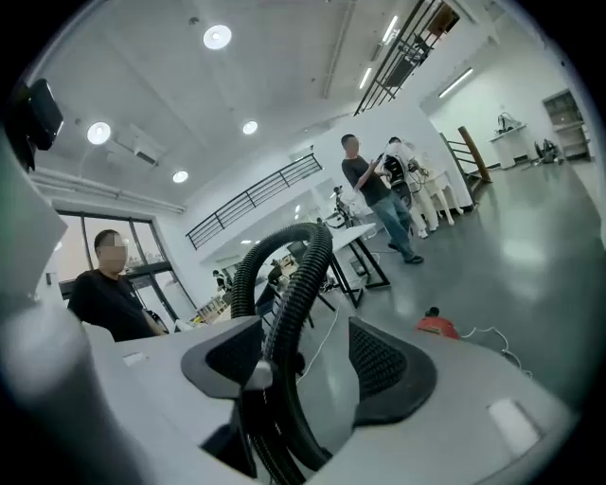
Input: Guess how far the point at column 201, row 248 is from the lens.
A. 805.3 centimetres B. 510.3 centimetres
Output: B
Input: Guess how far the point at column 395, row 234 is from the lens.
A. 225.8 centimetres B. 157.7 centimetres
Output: B
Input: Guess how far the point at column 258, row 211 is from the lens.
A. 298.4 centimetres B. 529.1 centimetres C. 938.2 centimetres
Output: B
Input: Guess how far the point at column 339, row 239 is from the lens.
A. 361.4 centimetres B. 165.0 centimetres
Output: B
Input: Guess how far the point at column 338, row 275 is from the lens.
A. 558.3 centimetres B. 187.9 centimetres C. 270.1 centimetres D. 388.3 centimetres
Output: B
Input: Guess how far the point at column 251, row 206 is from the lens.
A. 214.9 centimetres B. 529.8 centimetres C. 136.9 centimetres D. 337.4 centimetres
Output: B
